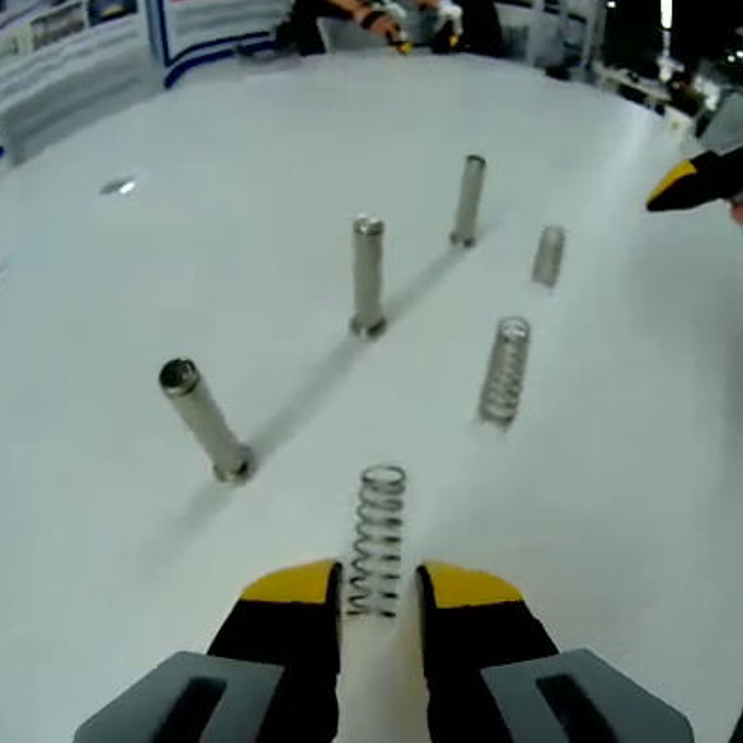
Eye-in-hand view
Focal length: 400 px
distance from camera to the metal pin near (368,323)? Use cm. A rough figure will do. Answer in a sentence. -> The range from the camera to the metal pin near (368,323) is 18 cm.
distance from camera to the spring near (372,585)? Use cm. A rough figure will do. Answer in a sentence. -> The range from the camera to the spring near (372,585) is 12 cm.
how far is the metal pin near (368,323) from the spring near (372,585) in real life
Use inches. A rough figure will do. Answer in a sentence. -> The distance from the spring near (372,585) to the metal pin near (368,323) is 4 in.
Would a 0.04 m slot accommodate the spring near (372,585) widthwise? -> yes
